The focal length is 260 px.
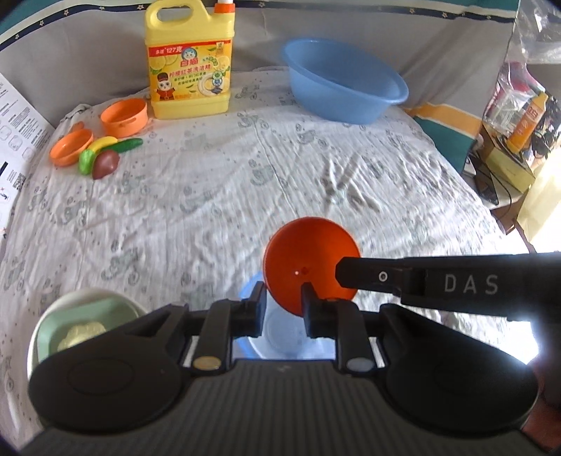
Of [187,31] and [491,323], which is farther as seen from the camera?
[187,31]

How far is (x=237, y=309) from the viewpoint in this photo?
101 mm

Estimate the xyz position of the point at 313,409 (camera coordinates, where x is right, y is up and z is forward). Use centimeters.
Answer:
(0.7, -4.0, 4.5)

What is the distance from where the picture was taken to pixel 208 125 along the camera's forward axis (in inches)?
16.23

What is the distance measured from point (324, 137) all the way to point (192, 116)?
24.4 cm

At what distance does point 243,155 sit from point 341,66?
390mm

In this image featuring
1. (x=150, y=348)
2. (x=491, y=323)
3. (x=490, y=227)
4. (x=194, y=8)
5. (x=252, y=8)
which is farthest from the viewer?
(x=252, y=8)

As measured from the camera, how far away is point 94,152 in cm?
32.3

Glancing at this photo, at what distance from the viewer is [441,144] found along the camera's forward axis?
0.552m

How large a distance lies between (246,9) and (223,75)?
0.728ft

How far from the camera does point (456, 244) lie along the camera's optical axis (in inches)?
13.17

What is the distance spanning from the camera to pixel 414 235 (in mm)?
333

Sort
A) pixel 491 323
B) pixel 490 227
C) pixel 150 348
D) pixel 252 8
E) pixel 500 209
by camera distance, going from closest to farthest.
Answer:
1. pixel 150 348
2. pixel 491 323
3. pixel 490 227
4. pixel 252 8
5. pixel 500 209

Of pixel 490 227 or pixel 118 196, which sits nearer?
pixel 118 196

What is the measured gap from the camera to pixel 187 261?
0.881ft

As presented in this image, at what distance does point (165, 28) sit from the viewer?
11.31 inches

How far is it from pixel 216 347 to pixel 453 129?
2.287 ft

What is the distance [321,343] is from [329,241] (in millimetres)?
128

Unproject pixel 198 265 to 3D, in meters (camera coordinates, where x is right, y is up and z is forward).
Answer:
(-0.091, -0.044, 0.267)

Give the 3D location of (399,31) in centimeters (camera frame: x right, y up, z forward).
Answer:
(29.4, 48.5, 47.0)

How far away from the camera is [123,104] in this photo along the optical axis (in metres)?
0.398

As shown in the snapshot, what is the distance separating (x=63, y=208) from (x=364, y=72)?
67.5 cm
